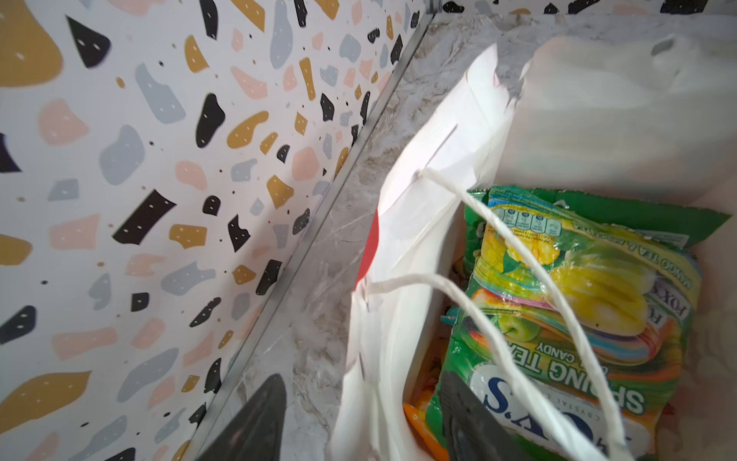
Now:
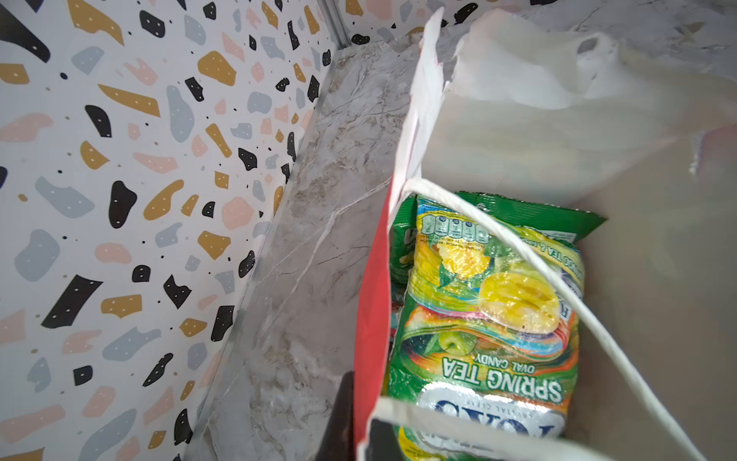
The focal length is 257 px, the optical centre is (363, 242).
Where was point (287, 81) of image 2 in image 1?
[378, 32]
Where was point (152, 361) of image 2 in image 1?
[202, 302]
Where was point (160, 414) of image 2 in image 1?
[198, 359]
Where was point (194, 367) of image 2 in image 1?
[236, 317]
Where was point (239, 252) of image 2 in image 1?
[298, 207]
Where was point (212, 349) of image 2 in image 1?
[255, 302]
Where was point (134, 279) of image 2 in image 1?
[204, 209]
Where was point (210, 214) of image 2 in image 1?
[283, 159]
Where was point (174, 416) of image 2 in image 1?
[209, 363]
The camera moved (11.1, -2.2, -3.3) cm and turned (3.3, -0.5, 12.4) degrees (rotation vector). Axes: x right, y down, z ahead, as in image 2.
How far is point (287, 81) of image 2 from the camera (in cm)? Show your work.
Match in image 1: (378, 32)
Lens distortion: small, but non-square pixels can throw off triangulation
Depth by eye ≈ 51.9 cm
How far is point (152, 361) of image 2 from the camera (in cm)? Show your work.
Match in image 1: (202, 302)
Lens distortion: small, but non-square pixels can throw off triangulation
Depth by eye ≈ 34.9 cm
